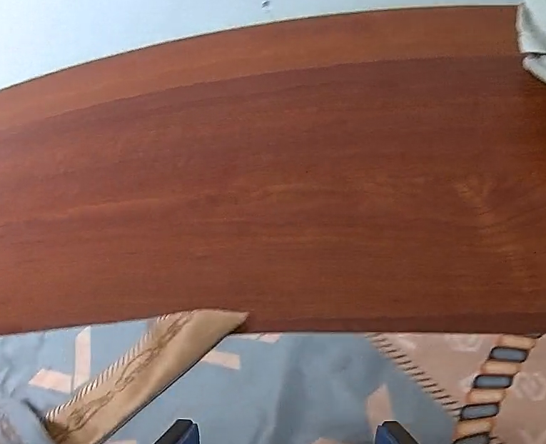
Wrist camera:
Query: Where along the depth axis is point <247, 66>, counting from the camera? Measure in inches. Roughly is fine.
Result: 18 in
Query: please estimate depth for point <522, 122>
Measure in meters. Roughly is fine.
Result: 0.34 m
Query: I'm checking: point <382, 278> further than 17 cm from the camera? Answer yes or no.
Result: yes
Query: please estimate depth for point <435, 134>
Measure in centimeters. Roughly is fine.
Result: 35 cm
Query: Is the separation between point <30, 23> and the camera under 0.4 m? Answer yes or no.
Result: no
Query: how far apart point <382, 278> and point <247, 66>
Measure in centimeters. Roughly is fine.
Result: 27 cm
